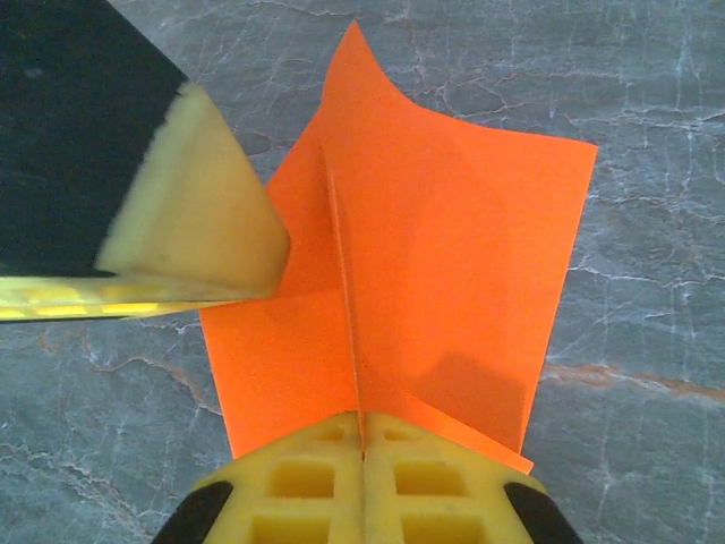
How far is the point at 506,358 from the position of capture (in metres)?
0.124

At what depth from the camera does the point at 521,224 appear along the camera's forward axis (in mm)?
137

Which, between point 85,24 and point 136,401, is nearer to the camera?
point 85,24

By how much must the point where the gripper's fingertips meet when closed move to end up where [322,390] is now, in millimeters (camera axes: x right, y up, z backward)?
(-14, -2, -41)

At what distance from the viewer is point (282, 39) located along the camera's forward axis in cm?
22.2

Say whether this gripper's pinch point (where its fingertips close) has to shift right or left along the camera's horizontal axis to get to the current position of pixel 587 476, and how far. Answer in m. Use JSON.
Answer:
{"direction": "right", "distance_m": 0.054}

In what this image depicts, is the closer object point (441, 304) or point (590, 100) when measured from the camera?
point (441, 304)

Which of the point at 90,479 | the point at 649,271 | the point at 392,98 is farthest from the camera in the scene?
the point at 392,98

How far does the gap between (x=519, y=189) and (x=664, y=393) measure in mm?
70

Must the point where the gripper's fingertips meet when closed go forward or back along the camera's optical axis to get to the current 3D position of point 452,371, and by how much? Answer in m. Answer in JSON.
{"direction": "forward", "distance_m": 0.032}

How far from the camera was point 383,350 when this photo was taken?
0.429 ft

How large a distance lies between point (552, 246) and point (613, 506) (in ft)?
0.229

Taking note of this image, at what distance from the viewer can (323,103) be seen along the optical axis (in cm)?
19.0

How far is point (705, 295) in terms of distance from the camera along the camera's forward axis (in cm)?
11.8

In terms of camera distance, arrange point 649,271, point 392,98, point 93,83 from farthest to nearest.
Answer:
1. point 392,98
2. point 649,271
3. point 93,83

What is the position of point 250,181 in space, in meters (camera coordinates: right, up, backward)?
(-0.022, 0.017, -0.085)

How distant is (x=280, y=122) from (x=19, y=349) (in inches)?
5.77

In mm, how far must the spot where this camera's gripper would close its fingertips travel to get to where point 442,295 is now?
54

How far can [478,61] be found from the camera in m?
0.177

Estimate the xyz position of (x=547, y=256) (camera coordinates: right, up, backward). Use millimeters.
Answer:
(54, 3, -133)

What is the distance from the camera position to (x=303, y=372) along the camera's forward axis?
139 mm

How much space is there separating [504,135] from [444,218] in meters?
0.039

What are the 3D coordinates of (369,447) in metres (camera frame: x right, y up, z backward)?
(0.000, -0.030, -0.075)

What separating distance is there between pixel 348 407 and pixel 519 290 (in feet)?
0.199

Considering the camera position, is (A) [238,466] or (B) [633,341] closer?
(A) [238,466]

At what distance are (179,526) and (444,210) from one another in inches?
4.52

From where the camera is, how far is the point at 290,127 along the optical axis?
7.58 inches
